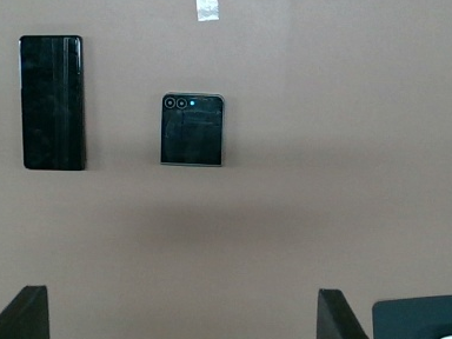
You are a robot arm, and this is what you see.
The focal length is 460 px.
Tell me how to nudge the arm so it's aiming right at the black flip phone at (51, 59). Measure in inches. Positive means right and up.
[-6.9, 4.2]
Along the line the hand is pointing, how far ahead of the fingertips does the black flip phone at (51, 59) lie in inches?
14.5
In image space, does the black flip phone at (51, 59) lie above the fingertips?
yes
